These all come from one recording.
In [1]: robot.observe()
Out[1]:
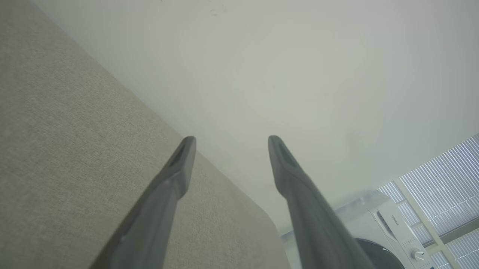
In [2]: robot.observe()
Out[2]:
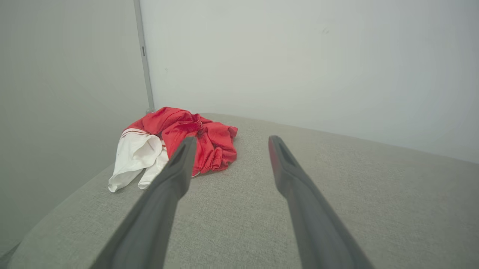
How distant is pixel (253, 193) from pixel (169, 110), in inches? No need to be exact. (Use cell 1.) approximately 23 inches
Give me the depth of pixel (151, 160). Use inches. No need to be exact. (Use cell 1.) approximately 12 inches
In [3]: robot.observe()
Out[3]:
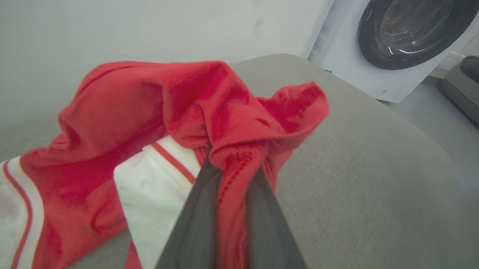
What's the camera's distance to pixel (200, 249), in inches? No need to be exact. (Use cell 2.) approximately 8 inches
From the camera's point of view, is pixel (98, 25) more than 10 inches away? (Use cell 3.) yes
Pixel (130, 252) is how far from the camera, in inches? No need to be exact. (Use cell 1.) approximately 2 inches
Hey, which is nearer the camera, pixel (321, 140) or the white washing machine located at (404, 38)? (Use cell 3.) pixel (321, 140)
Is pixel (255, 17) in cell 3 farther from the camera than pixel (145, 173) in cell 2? yes
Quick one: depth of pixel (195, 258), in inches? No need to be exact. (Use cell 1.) approximately 11 inches
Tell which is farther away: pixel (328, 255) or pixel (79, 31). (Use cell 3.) pixel (79, 31)
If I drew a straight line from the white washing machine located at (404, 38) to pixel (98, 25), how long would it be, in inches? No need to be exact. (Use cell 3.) approximately 48 inches
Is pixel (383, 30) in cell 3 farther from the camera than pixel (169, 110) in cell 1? yes
